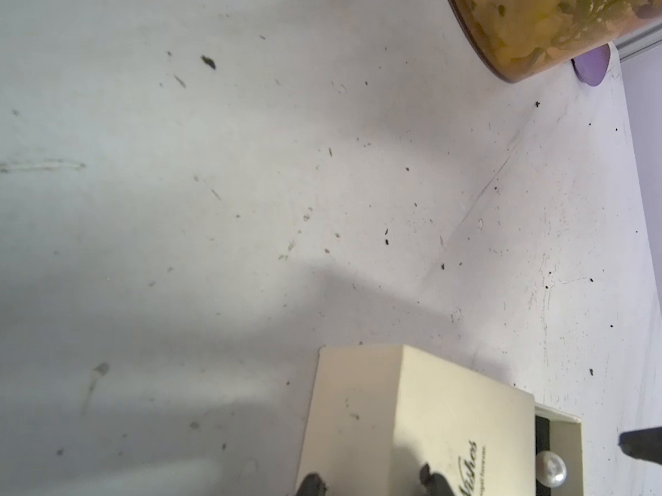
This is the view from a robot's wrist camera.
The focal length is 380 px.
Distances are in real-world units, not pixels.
dist the spot at pixel (457, 464) to the spot at pixel (45, 478) ... 95 mm
camera-to-spot at pixel (192, 41) distance ... 114 mm
viewer distance to the spot at pixel (347, 193) ... 140 mm
closest to lens, the spot at pixel (45, 478) or the spot at pixel (627, 175) ... The spot at pixel (45, 478)
closer one (the spot at pixel (495, 440), the spot at pixel (153, 394)) ... The spot at pixel (153, 394)
Euclidean distance the spot at pixel (192, 41) to the spot at pixel (153, 394) ... 87 mm
depth reading for the spot at pixel (457, 464) ... 101 mm
